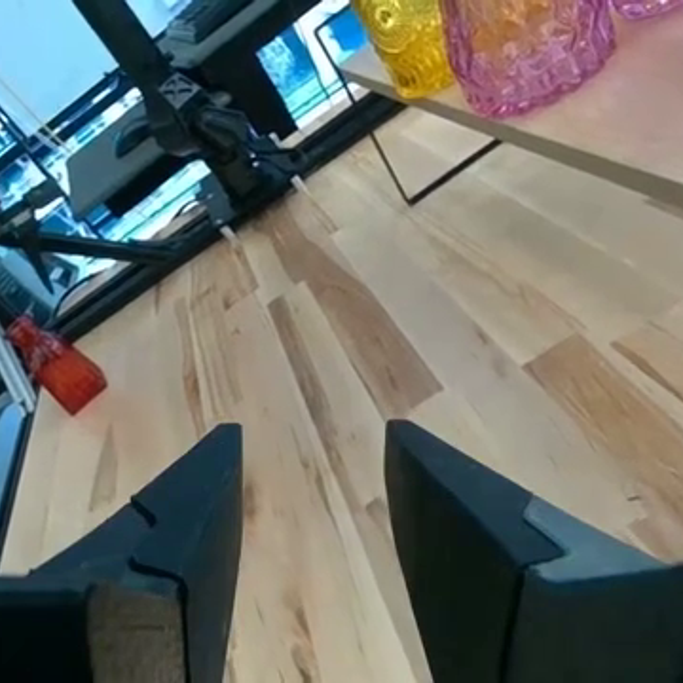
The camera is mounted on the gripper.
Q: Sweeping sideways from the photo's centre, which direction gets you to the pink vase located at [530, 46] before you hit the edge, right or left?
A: right
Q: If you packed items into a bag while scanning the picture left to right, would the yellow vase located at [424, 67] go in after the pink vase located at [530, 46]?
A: no
